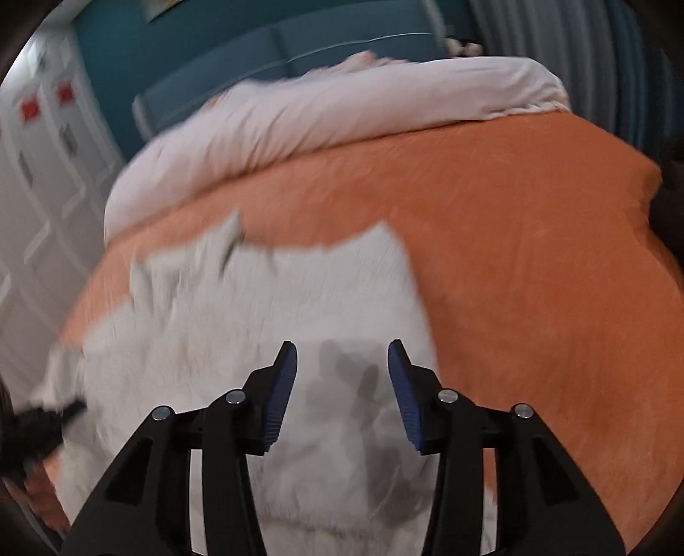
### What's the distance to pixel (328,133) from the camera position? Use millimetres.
Looks like 543 millimetres.

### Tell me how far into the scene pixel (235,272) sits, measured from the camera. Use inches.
It's about 10.7 inches away.

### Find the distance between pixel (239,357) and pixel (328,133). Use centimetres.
Somewhere around 53.0 centimetres.

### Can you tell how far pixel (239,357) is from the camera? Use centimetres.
Its depth is about 19.9 centimetres.

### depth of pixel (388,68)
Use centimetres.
Roughly 49.4 centimetres.

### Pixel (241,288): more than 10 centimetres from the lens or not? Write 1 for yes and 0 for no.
1

